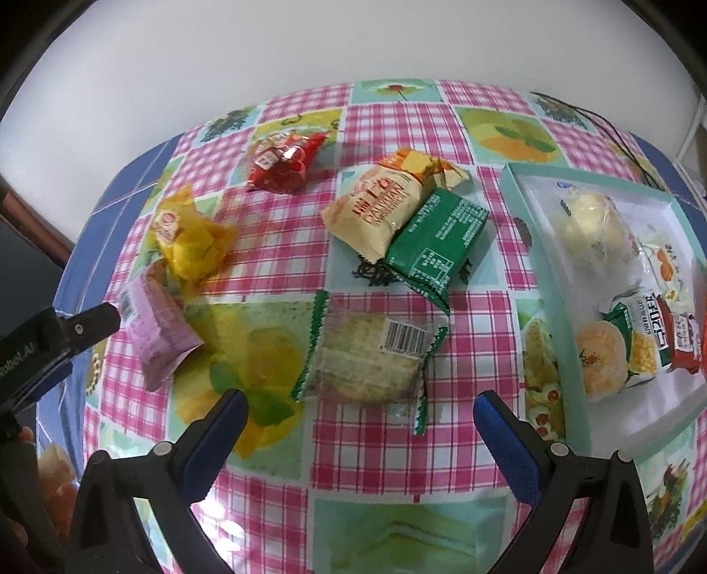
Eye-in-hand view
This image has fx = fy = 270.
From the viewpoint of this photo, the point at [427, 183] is 17 centimeters away.
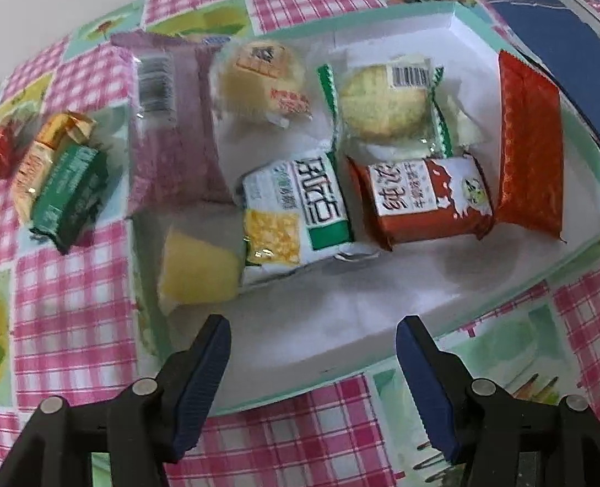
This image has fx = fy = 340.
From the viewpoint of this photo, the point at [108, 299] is 19 centimeters away.
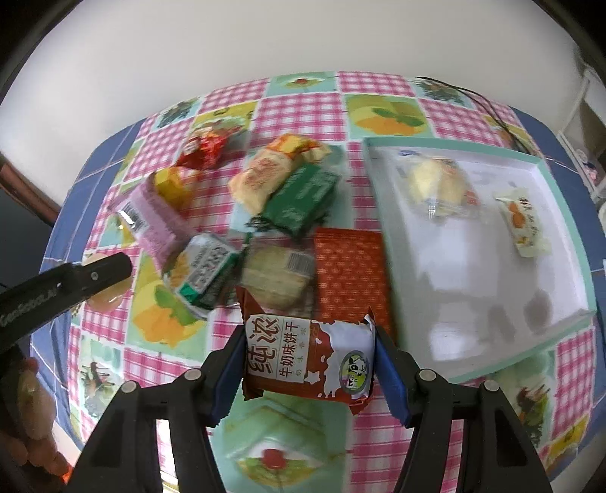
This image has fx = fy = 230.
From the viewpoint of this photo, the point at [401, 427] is 14 centimeters away.
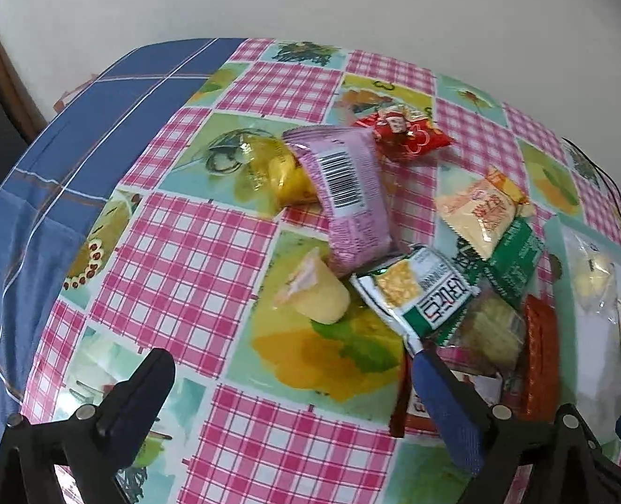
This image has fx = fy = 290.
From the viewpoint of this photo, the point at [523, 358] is 17 centimeters away.
